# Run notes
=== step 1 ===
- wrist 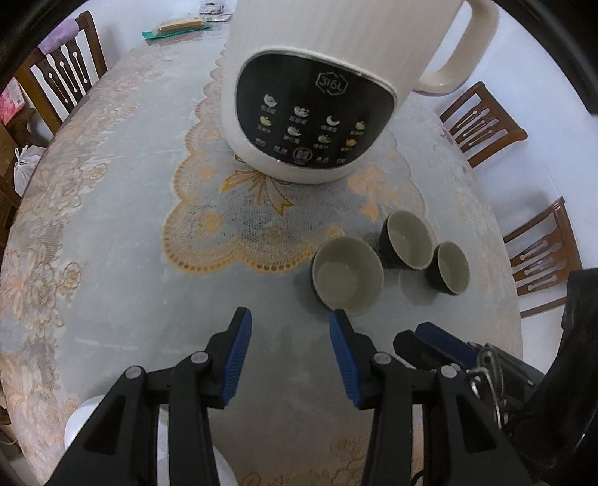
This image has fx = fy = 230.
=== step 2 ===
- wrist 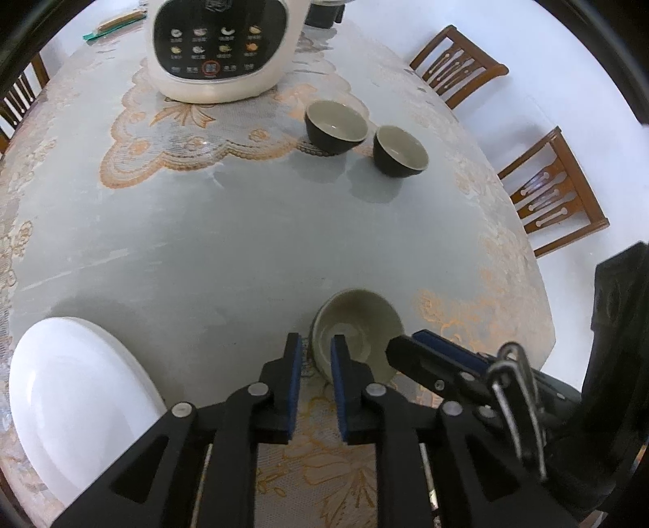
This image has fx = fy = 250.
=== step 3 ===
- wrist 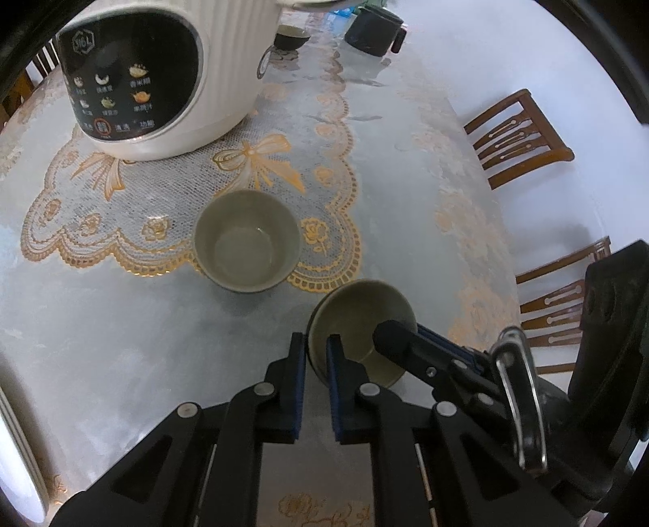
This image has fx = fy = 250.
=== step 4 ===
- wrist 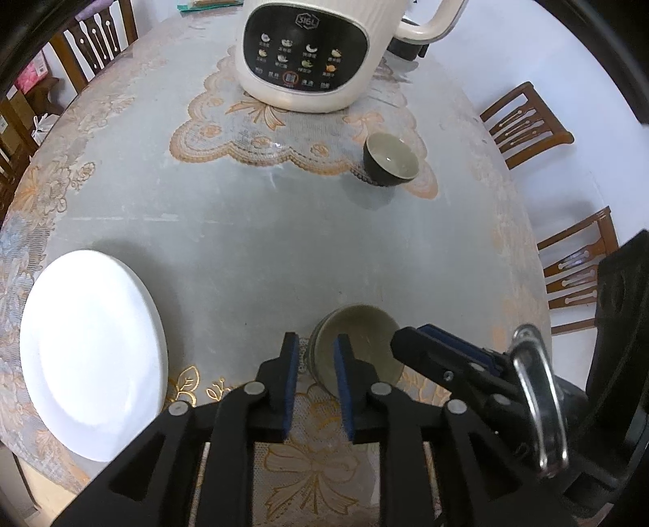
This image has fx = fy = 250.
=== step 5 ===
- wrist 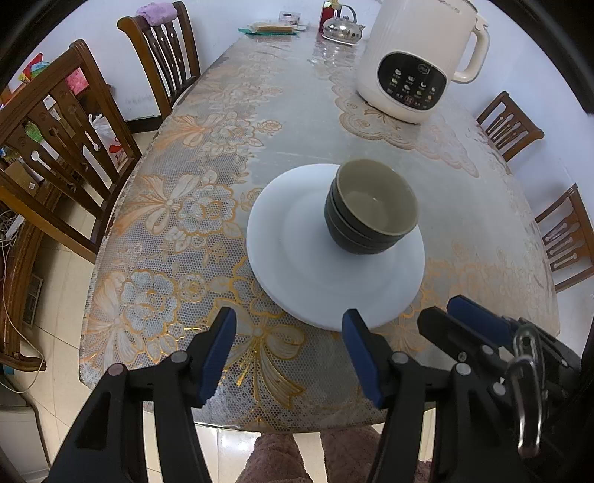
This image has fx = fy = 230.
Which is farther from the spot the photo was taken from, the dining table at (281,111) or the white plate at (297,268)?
dining table
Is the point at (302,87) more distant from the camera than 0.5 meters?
No.
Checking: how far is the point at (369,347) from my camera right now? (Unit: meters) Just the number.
0.083
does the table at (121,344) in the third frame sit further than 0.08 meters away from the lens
Yes.
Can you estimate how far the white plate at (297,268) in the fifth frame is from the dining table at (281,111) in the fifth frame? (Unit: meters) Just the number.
0.244
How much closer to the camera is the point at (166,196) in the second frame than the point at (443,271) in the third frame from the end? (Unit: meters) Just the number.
0.055
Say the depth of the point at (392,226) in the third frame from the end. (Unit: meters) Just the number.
0.204
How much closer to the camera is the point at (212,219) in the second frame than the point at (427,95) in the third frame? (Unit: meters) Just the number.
0.177
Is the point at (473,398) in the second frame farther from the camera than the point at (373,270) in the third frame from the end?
No.
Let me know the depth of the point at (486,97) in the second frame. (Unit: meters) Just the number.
0.669
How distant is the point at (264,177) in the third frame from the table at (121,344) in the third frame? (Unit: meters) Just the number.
0.156
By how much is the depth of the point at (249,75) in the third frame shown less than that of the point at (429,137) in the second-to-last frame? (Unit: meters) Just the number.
0.174
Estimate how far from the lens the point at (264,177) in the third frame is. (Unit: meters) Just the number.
0.176
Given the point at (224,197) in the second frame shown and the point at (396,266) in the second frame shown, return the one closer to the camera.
point at (224,197) in the second frame shown
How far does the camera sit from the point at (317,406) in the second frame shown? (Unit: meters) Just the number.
0.147
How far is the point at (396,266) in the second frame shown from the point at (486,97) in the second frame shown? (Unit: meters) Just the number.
1.146
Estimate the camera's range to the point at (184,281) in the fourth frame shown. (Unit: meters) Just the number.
0.162
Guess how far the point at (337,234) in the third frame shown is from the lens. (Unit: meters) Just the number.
0.183
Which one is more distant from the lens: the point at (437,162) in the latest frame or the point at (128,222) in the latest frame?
point at (437,162) in the latest frame
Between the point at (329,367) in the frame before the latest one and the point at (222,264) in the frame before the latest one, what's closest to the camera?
point at (329,367) in the frame before the latest one
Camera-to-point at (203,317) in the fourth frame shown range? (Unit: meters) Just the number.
0.159
